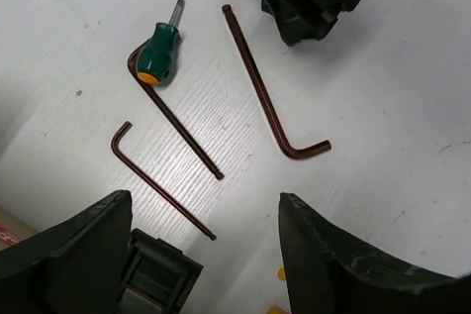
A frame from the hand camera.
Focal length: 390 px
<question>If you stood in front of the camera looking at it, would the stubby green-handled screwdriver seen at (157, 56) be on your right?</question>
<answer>yes</answer>
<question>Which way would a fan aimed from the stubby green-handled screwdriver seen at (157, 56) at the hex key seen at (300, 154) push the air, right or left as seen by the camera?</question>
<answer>right</answer>
